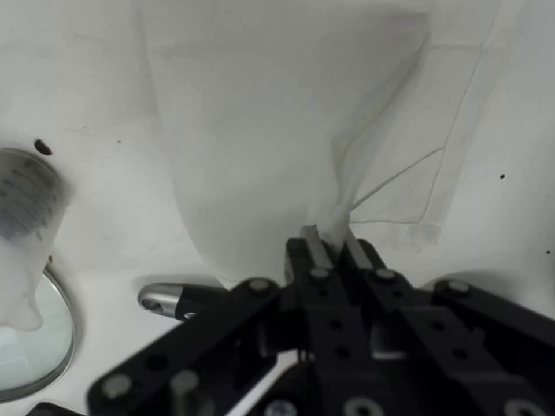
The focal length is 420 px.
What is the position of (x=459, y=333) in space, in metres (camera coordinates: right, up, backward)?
(0.041, -0.028, -0.099)

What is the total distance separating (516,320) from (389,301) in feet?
0.101

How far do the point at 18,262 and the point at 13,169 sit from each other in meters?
0.063

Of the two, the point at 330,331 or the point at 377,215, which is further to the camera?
the point at 377,215

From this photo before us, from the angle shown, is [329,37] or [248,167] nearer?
[329,37]

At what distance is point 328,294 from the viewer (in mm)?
120

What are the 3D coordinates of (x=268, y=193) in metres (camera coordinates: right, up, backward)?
(-0.007, 0.010, -0.295)

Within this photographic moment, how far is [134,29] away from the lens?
9.10 inches

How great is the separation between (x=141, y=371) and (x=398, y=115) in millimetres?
230

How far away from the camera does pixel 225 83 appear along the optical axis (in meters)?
0.252

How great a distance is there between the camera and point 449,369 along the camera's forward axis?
8.7 cm

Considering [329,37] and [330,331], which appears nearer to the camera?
[330,331]

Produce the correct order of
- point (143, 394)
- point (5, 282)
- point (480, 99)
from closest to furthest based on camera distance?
point (143, 394), point (5, 282), point (480, 99)

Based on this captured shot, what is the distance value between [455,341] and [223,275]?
0.256 meters

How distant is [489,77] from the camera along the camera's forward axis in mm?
269

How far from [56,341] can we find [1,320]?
0.147 meters

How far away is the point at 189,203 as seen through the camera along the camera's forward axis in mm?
300

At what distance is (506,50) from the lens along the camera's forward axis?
0.261 m

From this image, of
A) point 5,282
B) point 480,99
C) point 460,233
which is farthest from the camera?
point 460,233

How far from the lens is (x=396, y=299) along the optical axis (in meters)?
0.120

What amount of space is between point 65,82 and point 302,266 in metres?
0.192

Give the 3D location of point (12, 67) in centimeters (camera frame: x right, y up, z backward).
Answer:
(-15.4, 8.1, -23.7)

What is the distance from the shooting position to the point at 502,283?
375 millimetres
